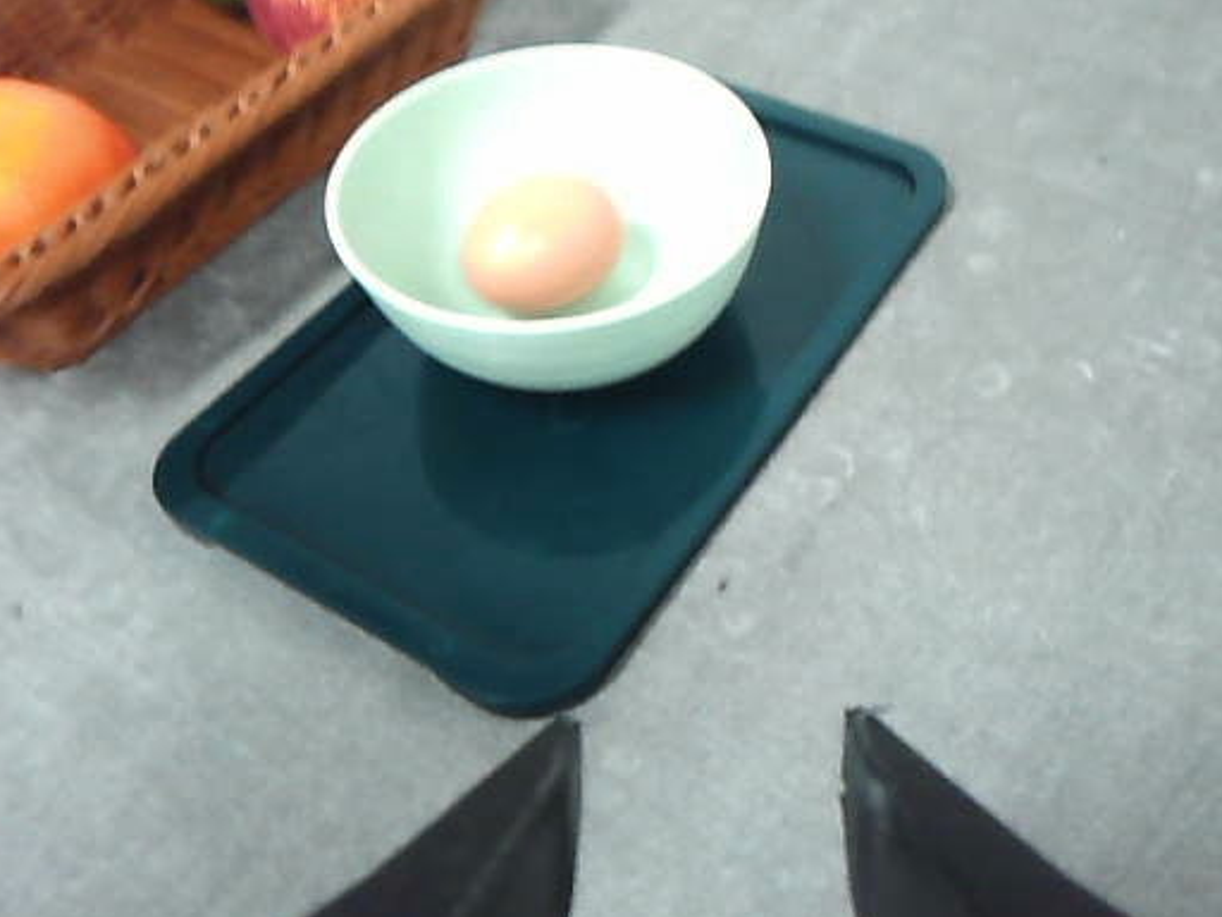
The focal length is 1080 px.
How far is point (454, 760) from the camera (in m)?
0.285
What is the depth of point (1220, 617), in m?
0.305
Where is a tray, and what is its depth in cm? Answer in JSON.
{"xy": [504, 528], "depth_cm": 32.4}
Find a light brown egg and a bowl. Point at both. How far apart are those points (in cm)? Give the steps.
Light brown egg: pixel (540, 247), depth ≈ 34.4 cm
Bowl: pixel (631, 120), depth ≈ 37.0 cm
Difference in the image plane ≈ 5.6 cm
Depth difference = 37.0 - 34.4 = 2.6 cm
Total distance = sqrt(difference in the image plane^2 + depth difference^2) = sqrt(5.6^2 + 2.6^2) = 6.2 cm
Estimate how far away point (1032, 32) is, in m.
0.475
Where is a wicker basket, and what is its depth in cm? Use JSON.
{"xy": [79, 3], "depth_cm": 46.1}
